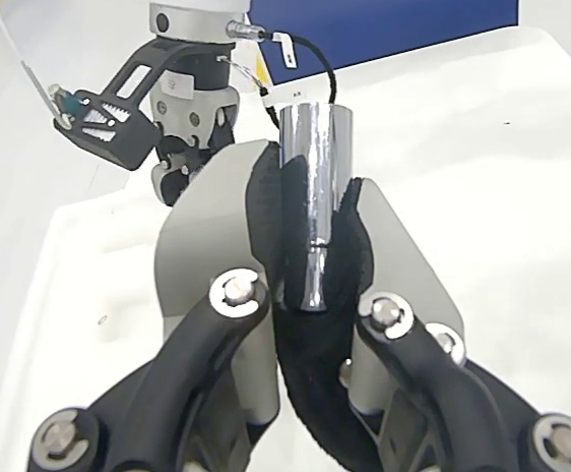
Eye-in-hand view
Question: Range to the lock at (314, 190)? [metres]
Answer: 0.123 metres

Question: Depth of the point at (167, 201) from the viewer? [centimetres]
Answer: 44.0 centimetres

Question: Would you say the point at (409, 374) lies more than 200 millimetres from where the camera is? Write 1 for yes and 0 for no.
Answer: 0

